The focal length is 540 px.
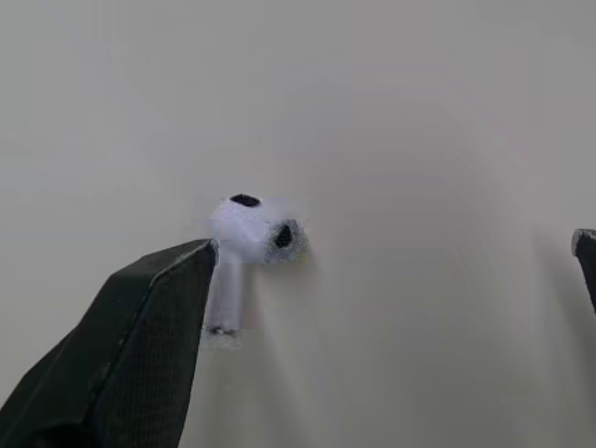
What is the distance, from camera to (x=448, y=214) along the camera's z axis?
0.129 m

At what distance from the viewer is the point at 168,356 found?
0.080 metres

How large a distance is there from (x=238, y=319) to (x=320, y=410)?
1.07 inches

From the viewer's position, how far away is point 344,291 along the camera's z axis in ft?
0.410

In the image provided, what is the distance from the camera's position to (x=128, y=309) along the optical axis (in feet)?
0.233

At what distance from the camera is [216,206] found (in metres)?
0.125

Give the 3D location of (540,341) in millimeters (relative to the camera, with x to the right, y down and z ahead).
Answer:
(56, 27, 122)

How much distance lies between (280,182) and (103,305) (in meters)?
0.061

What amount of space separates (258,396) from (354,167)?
5.6 cm

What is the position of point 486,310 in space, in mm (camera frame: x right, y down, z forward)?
(45, 20, 125)

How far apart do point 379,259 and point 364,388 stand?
29 millimetres

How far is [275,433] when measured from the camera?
0.395 feet

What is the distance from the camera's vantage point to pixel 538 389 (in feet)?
0.391

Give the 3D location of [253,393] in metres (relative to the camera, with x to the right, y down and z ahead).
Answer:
(-0.009, 0.037, 0.121)

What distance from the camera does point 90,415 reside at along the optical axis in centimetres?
6.0

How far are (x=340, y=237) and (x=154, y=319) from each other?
60 mm

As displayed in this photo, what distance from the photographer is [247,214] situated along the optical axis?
121 mm
